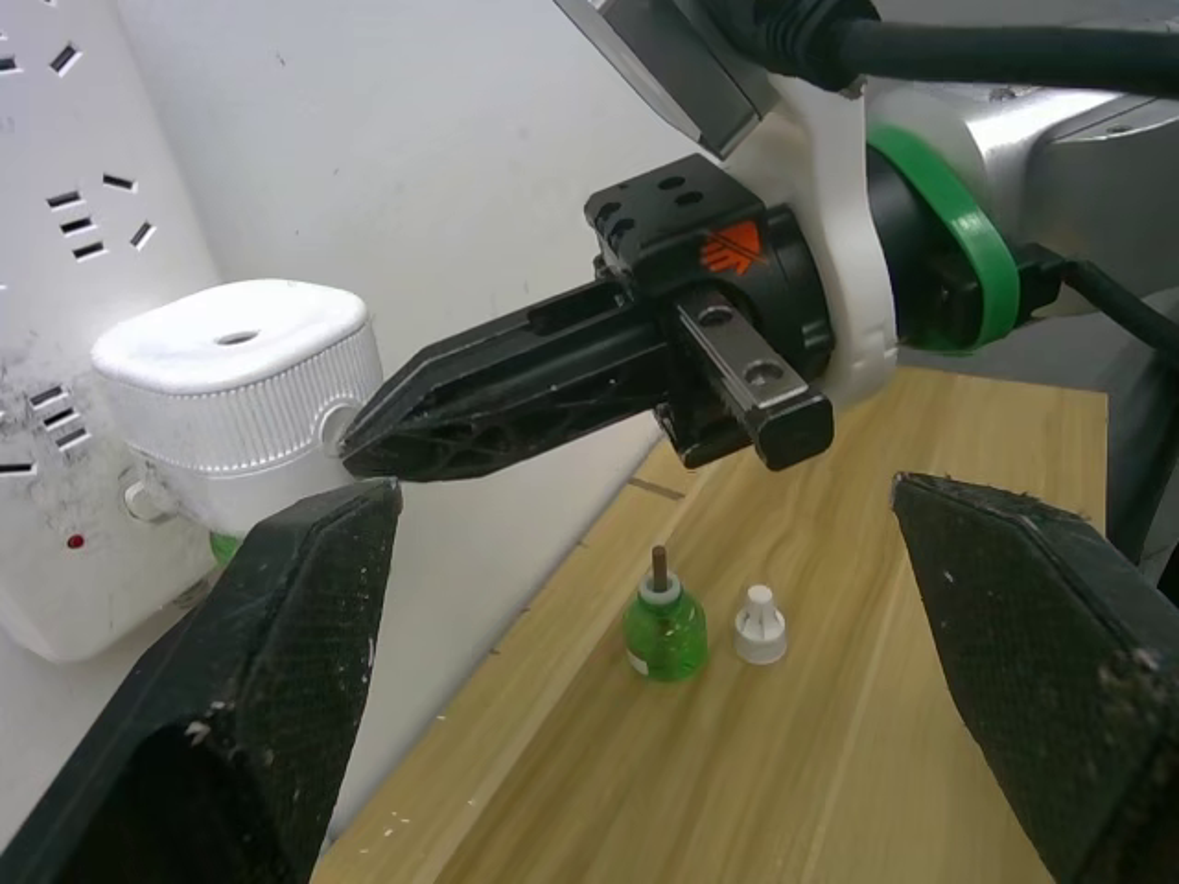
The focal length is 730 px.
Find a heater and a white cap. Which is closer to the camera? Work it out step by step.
Heater: pixel (231, 396), depth ~ 15.3 cm
White cap: pixel (759, 625), depth ~ 38.7 cm
Depths: 15.3 < 38.7
Answer: heater
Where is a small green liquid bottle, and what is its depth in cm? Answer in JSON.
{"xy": [664, 632], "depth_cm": 38.5}
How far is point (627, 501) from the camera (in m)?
0.533
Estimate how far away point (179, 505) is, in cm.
17.3
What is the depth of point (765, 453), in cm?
12.2
